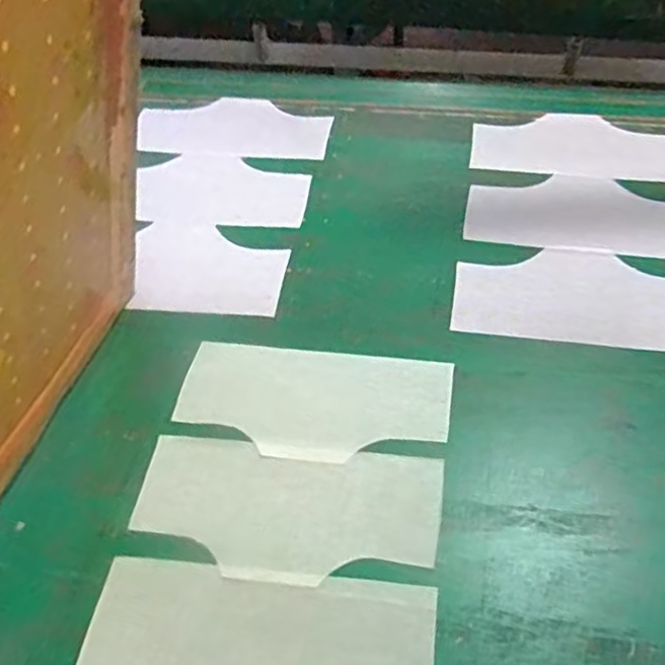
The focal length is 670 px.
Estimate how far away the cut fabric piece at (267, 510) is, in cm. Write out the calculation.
Endpoints: (135, 502), (439, 530)
True size ~ 28.1 cm
Size in pixels = sqrt((439 - 135)**2 + (530 - 502)**2) = 305 px
Distance from the camera = focal length * true size / size in pixels = 670 * 28.1 / 305 = 61.7 cm
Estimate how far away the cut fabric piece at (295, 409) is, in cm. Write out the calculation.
Endpoints: (177, 396), (450, 420)
True size ~ 28.5 cm
Size in pixels = sqrt((450 - 177)**2 + (420 - 396)**2) = 274 px
Distance from the camera = focal length * true size / size in pixels = 670 * 28.5 / 274 = 69.7 cm
